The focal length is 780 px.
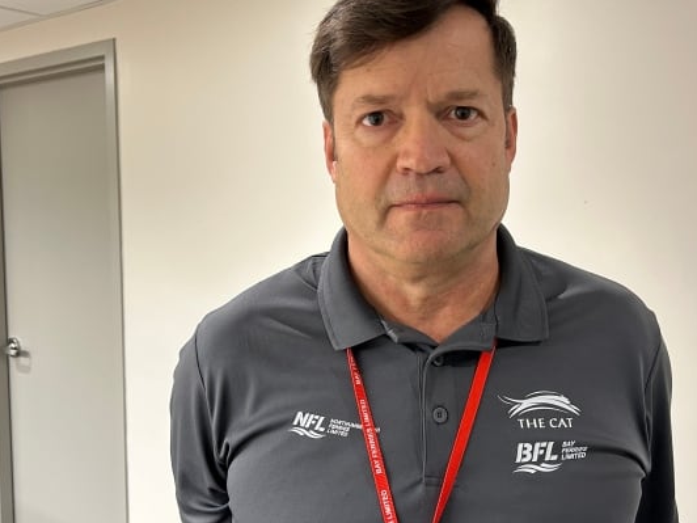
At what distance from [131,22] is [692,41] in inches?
73.0

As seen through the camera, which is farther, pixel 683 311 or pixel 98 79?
pixel 98 79

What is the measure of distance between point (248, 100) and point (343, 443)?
1598 millimetres

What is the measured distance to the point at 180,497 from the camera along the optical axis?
1281 millimetres

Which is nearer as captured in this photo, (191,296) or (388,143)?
(388,143)

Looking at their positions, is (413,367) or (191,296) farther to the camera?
(191,296)

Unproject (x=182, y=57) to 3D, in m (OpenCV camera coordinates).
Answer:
(-0.54, -0.67, 2.56)

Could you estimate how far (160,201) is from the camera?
8.82 feet

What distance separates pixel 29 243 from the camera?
337 centimetres

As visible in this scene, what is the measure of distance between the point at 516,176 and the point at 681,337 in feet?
1.70

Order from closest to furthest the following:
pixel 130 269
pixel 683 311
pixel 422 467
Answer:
1. pixel 422 467
2. pixel 683 311
3. pixel 130 269

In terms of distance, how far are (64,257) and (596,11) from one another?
2.33 m

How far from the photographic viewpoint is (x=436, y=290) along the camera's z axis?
3.46 feet

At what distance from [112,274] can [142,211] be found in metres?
0.32

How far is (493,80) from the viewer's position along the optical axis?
105 cm

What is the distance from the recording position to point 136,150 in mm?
2744

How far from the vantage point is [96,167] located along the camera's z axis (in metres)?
3.07

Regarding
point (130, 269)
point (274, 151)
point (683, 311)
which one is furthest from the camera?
point (130, 269)

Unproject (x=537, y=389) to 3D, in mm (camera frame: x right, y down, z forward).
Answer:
(249, 169, 1023)

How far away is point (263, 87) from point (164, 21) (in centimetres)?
51

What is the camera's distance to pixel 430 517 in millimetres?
965

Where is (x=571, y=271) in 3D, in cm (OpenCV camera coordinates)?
(34, 2, 118)

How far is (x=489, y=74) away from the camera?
41.1 inches
